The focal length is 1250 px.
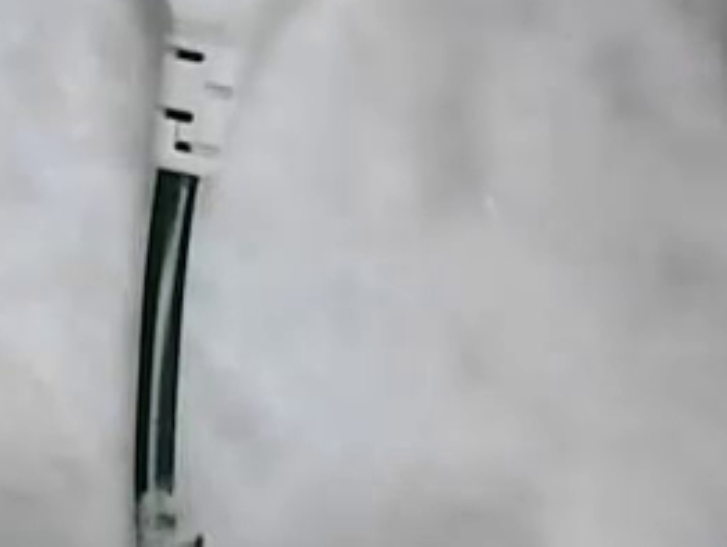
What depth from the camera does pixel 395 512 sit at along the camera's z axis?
0.151 meters

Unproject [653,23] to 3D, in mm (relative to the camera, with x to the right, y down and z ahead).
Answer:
(34, -29, 152)

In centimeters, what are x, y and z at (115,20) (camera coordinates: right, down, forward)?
(-3.1, -3.2, 15.9)

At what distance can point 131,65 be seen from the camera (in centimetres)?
15.9

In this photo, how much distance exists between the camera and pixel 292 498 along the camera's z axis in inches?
6.01

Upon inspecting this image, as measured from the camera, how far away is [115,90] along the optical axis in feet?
0.521

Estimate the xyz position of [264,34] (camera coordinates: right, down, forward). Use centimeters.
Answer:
(-1.2, -2.9, 15.7)

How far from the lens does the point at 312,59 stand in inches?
6.15

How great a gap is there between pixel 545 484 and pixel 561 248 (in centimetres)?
2.8

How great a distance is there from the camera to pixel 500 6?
0.154m

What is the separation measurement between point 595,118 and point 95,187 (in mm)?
62

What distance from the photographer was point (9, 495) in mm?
157

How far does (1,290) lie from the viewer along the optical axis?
0.522 feet

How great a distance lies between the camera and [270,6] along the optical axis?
154mm

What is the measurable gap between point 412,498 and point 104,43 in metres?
0.069

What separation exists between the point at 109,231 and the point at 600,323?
0.202 ft

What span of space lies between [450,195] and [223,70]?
0.031 m
